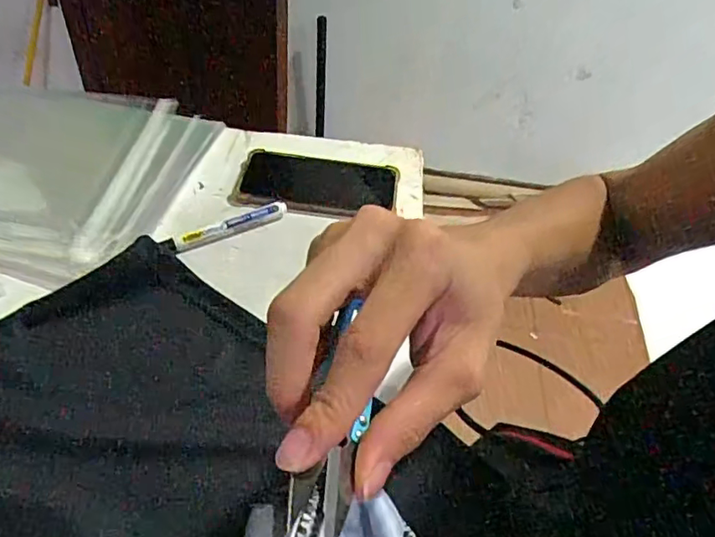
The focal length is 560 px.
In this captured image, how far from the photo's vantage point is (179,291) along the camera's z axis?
47.4 centimetres

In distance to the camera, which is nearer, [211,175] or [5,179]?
[211,175]

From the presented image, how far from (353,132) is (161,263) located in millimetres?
1316

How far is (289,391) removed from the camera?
0.624ft

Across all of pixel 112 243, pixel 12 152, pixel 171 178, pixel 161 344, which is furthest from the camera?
pixel 12 152

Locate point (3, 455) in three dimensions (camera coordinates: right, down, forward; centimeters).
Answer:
(-24.5, 12.9, 37.9)

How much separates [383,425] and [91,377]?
30.6 cm

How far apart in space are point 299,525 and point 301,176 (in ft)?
1.570

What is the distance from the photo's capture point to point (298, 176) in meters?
0.614

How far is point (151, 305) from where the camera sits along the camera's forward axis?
0.459 meters

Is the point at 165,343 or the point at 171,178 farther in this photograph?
the point at 171,178

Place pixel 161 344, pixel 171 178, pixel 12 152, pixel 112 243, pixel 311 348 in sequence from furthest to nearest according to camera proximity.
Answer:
1. pixel 12 152
2. pixel 171 178
3. pixel 112 243
4. pixel 161 344
5. pixel 311 348

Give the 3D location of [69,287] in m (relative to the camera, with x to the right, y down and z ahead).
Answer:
(-0.240, 0.016, 0.456)

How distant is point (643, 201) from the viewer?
0.349 m

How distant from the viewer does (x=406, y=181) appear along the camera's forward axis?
2.029ft

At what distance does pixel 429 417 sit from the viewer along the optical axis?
206mm

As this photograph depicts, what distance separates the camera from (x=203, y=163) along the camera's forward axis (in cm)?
59.4

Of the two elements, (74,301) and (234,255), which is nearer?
(74,301)

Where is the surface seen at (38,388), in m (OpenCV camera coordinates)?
(-0.241, 0.090, 0.413)

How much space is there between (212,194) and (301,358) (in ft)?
1.400

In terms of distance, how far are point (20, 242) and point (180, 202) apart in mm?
151

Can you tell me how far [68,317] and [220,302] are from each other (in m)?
0.122

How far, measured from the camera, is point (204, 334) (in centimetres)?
46.2
